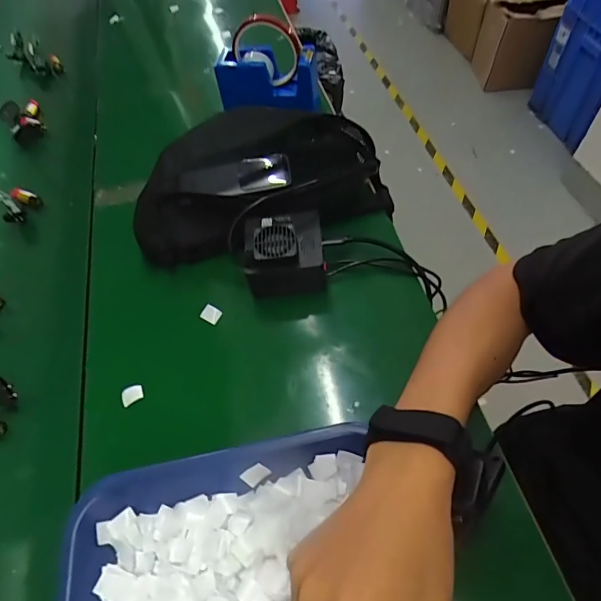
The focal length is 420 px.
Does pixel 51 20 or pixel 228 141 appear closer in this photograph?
pixel 228 141

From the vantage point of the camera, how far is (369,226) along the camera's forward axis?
47.5 centimetres

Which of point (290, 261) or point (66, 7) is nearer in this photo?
point (290, 261)

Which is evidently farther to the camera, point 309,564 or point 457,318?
point 457,318

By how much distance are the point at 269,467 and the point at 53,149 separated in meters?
0.612

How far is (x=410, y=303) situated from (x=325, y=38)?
955 mm

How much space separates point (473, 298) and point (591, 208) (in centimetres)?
141.7

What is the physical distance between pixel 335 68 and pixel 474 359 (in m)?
0.946

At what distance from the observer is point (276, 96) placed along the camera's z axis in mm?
578

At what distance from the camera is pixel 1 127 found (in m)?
0.616

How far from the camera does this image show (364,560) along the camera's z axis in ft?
0.637

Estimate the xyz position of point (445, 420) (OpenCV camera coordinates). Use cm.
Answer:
(8.8, 7.3, 25.6)

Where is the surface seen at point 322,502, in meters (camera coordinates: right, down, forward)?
(0.016, 0.151, 0.317)

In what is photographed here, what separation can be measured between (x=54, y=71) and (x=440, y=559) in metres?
0.904

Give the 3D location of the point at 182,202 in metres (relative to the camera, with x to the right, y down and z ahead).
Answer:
(-0.120, -0.100, 0.429)

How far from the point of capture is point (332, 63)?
3.450 ft

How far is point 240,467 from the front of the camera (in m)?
0.326

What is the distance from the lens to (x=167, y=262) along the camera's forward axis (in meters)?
0.474

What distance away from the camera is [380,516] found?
215 millimetres

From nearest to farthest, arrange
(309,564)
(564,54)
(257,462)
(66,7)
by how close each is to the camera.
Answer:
1. (309,564)
2. (257,462)
3. (66,7)
4. (564,54)

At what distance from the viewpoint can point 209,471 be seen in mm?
331

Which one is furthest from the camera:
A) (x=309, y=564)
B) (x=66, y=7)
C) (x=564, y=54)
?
(x=564, y=54)

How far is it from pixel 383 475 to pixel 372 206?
1.046 feet
